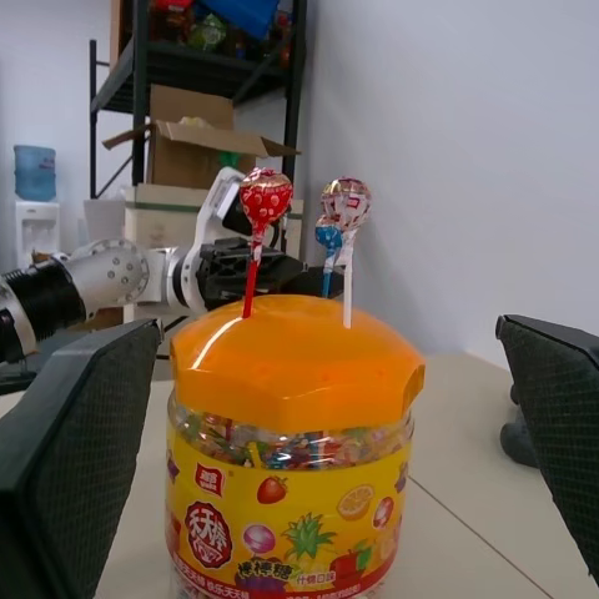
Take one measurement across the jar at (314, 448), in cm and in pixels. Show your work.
True size ≈ 13.5 cm
Edges: (167, 445), (408, 451)
Apparent size = √((408 - 167)² + (451 - 445)²) = 241 px
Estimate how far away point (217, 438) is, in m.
0.244
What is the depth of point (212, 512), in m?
0.252
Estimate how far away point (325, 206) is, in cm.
28.5
